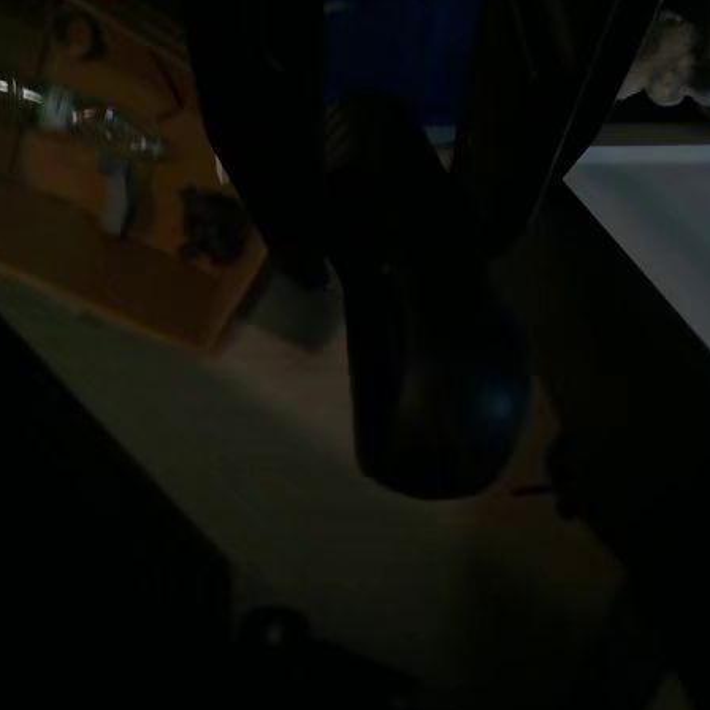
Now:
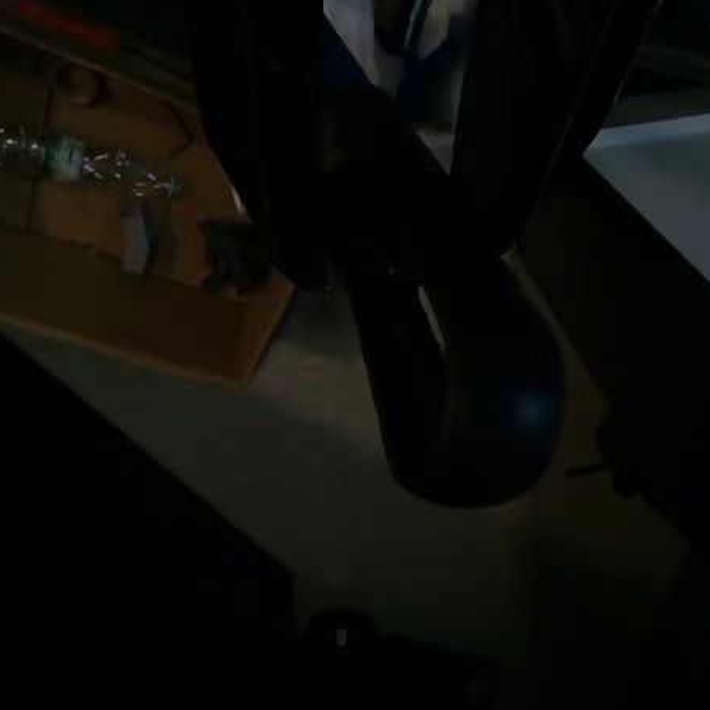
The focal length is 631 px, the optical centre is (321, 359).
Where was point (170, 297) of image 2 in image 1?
[142, 261]
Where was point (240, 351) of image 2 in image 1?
[204, 321]
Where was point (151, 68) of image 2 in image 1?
[149, 25]
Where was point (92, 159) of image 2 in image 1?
[80, 112]
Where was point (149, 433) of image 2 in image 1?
[105, 402]
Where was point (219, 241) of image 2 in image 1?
[197, 211]
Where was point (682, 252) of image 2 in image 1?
[637, 260]
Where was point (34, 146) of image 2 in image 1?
[24, 92]
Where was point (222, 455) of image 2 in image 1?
[176, 434]
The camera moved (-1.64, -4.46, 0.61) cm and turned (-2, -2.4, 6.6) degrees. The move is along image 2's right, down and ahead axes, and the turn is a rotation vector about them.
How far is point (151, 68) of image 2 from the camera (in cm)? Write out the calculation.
Match in image 1: (149, 25)
Lens distortion: small
With the camera's turn undone = (149, 25) rotated by (2, 2.4, -6.6) degrees = (136, 21)
Shift in y = 21 - 68 = -47 px
Pixels from centre = 21 - 359 = -338 px
Depth = (focal length · move down - pixels from centre · move ahead) / shift = (631 · (-4.46) - (-338) · 0.61) / (-47) = (-2814.26 - (-206.18)) / (-47) = -2608.08 / (-47) = 55.5 cm
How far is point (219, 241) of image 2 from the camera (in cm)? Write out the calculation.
Match in image 1: (197, 211)
Lens distortion: small
With the camera's turn undone = (197, 211) rotated by (2, 2.4, -6.6) degrees = (206, 203)
Shift in y = 203 - 241 = -38 px
Pixels from centre = 203 - 359 = -156 px
Depth = (focal length · move down - pixels from centre · move ahead) / shift = (631 · (-4.46) - (-156) · 0.61) / (-38) = (-2814.26 - (-95.16)) / (-38) = -2719.1 / (-38) = 71.6 cm
